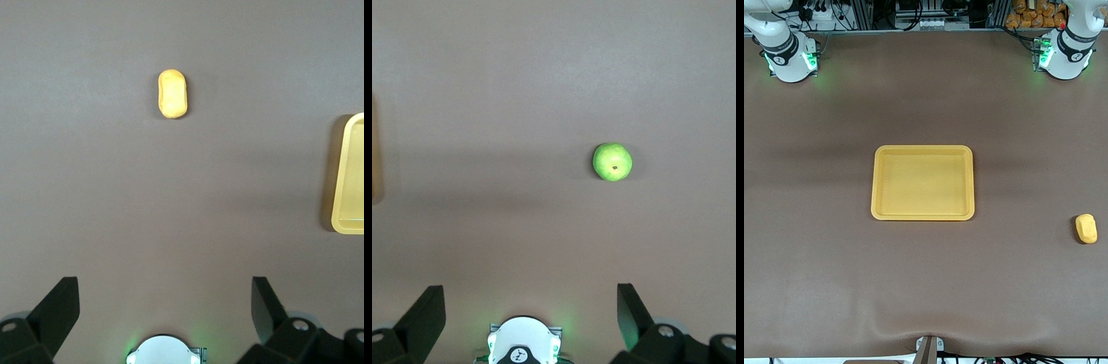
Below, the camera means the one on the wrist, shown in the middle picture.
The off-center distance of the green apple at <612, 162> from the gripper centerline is 14 cm to the right.
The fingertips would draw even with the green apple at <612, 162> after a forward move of 42 cm.
